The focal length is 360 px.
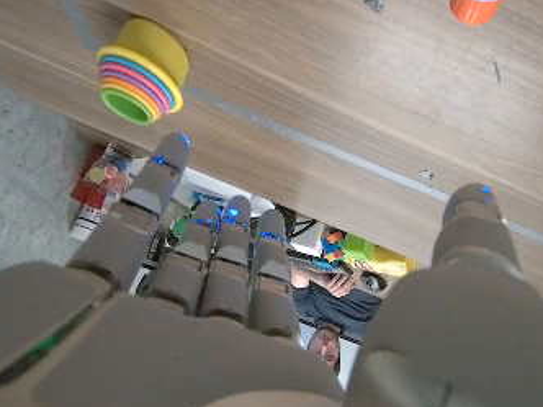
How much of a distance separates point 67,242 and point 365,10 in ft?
3.53

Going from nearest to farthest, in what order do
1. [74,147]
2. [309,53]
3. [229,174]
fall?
1. [309,53]
2. [229,174]
3. [74,147]

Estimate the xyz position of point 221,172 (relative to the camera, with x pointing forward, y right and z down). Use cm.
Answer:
(65.0, -8.6, -4.8)

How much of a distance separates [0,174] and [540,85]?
0.85 metres

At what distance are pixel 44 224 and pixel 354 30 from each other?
3.014 feet

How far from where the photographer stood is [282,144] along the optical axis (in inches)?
19.12

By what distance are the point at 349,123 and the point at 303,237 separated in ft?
1.69

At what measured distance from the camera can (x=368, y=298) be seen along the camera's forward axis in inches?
64.35

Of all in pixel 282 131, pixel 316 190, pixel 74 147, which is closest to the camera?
pixel 282 131

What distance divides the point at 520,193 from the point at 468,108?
0.14 metres

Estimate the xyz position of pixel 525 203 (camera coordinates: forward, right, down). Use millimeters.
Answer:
(397, 291, 1)

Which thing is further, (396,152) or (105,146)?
(105,146)

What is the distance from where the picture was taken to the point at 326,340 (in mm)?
1724

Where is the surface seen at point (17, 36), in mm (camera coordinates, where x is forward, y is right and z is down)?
(492, -316, -190)

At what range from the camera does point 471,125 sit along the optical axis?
1.063ft

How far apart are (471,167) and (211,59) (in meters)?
0.29

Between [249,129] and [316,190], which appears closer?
[249,129]

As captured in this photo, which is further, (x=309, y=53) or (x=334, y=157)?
(x=334, y=157)

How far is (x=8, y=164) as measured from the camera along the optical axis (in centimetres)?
74.5

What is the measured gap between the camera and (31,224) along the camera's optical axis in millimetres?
886

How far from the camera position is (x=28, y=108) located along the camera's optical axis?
2.454 feet

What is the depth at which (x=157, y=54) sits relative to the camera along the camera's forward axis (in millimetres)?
356

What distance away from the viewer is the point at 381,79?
1.040 feet
